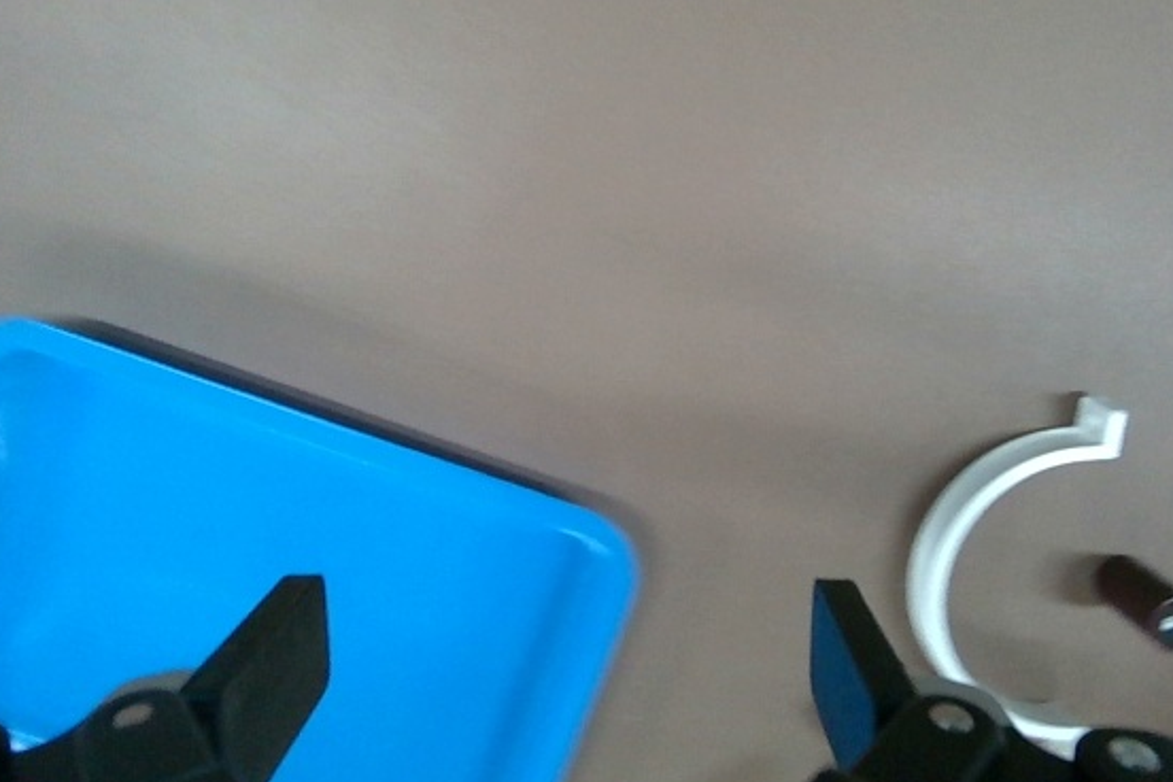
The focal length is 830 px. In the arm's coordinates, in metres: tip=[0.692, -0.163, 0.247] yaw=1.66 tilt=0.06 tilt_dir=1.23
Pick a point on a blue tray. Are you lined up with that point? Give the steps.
Blue tray: at (126, 500)
Spot straight below the gripper: (575, 383)
Gap right in the picture ≈ -0.226 m
Gap up in the picture ≈ -0.053 m
Picture right, in the arm's axes = (cos(yaw), sin(yaw)) = (cos(1.66), sin(1.66)) = (-0.089, 0.996)
Picture up, in the arm's axes = (-sin(yaw), cos(yaw)) = (-0.996, -0.089)
Move = gap right · picture right + gap up · picture up = -0.226 · (-0.089, 0.996) + (-0.053) · (-0.996, -0.089) = (0.073, -0.220) m
Target = tip + move = (0.692, -0.163) + (0.073, -0.220) = (0.765, -0.383) m
Length of the move = √(0.073² + (-0.220)²) = 0.232 m
Lined up (within 0.02 m)? 0.232 ≥ 0.02, so no
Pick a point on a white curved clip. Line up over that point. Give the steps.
White curved clip: at (1004, 468)
Spot straight below the gripper: (575, 383)
Gap right in the picture ≈ 0.210 m
Gap up in the picture ≈ -0.045 m
Picture right, in the arm's axes = (cos(yaw), sin(yaw)) = (cos(1.66), sin(1.66)) = (-0.089, 0.996)
Picture up, in the arm's axes = (-sin(yaw), cos(yaw)) = (-0.996, -0.089)
Move = gap right · picture right + gap up · picture up = 0.210 · (-0.089, 0.996) + (-0.045) · (-0.996, -0.089) = (0.026, 0.213) m
Target = tip + move = (0.692, -0.163) + (0.026, 0.213) = (0.718, 0.050) m
Length of the move = √(0.026² + 0.213²) = 0.215 m
Already lined up (within 0.02 m)? 0.215 ≥ 0.02, so no
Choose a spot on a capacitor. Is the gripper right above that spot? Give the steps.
Capacitor: at (1169, 613)
Spot straight below the gripper: (575, 383)
Gap right in the picture ≈ 0.283 m
Gap up in the picture ≈ -0.112 m
Picture right, in the arm's axes = (cos(yaw), sin(yaw)) = (cos(1.66), sin(1.66)) = (-0.089, 0.996)
Picture up, in the arm's axes = (-sin(yaw), cos(yaw)) = (-0.996, -0.089)
Move = gap right · picture right + gap up · picture up = 0.283 · (-0.089, 0.996) + (-0.112) · (-0.996, -0.089) = (0.086, 0.292) m
Target = tip + move = (0.692, -0.163) + (0.086, 0.292) = (0.778, 0.129) m
Length of the move = √(0.086² + 0.292²) = 0.304 m
Lined up (within 0.02 m)? 0.304 ≥ 0.02, so no
